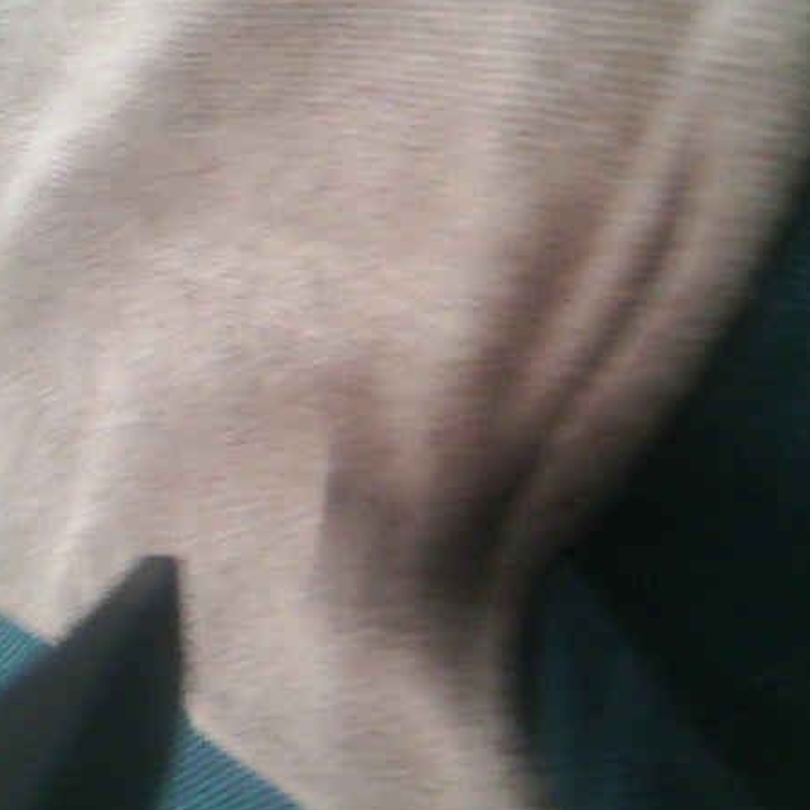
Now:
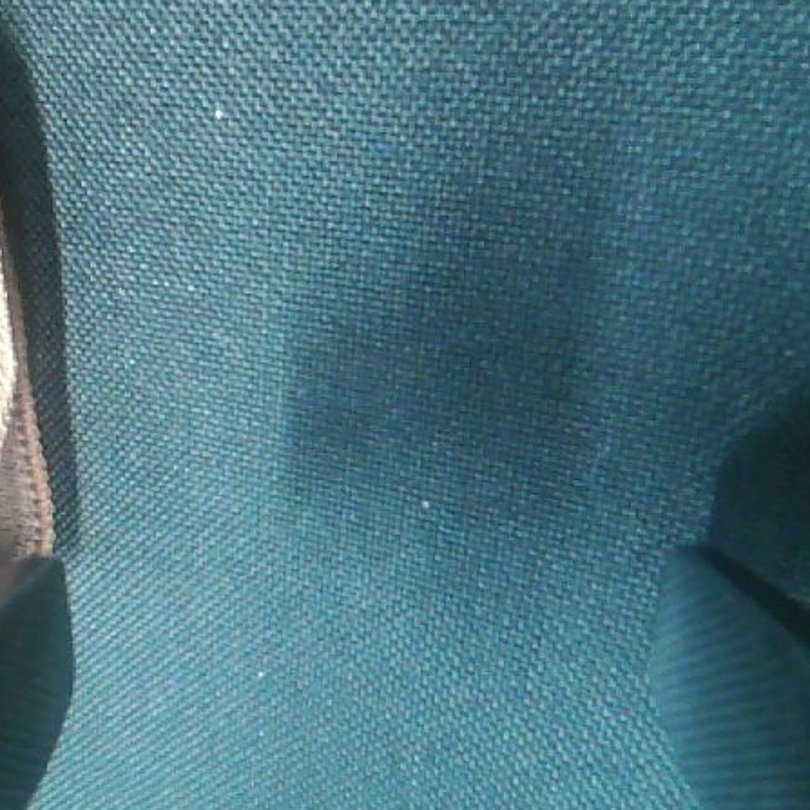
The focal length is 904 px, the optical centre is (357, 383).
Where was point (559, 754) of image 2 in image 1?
out of view
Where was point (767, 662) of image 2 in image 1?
on the gripper
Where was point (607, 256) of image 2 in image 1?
out of view
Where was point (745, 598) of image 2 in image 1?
on the gripper
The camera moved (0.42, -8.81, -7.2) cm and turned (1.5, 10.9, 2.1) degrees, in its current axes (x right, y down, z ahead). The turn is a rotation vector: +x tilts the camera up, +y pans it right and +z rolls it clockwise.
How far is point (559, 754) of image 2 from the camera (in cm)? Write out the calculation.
In image 1: out of view, so can't triangulate
Depth ≈ 15.1 cm
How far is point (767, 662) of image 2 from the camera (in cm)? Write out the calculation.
In image 1: it moves with the camera, so can't triangulate
Depth ≈ 9.2 cm
